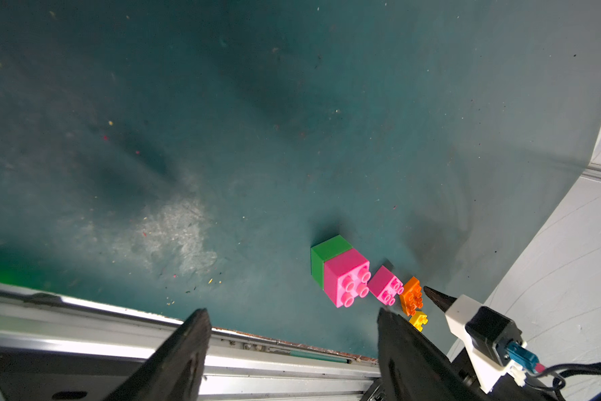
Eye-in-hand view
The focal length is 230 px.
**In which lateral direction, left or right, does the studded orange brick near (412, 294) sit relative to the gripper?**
right

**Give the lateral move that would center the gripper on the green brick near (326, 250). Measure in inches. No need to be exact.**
right: 1 in

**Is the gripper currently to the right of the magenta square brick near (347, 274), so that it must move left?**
no

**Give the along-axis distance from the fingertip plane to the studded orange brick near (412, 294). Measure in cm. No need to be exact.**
17 cm

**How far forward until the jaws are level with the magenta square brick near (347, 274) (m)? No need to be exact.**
0.07 m

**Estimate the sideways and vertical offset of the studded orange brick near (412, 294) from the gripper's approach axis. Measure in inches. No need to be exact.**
right: 7 in, then down: 7 in

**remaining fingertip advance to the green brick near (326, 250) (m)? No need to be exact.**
0.09 m

